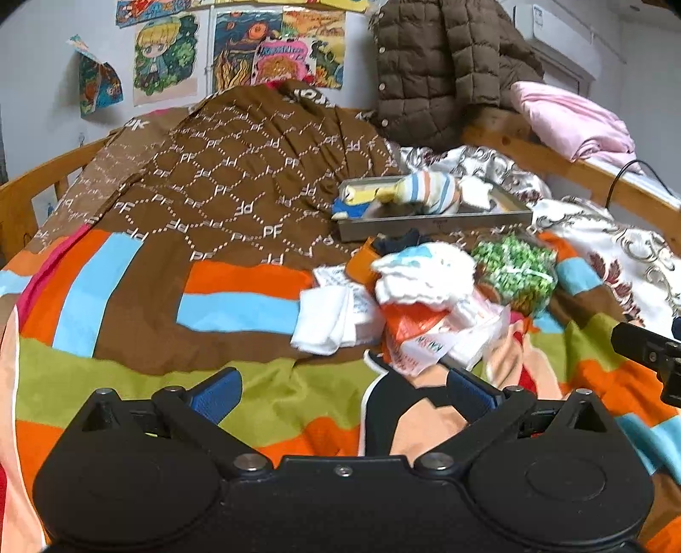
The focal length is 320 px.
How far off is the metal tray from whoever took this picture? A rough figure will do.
0.51 metres
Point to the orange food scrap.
I can't see the orange food scrap here.
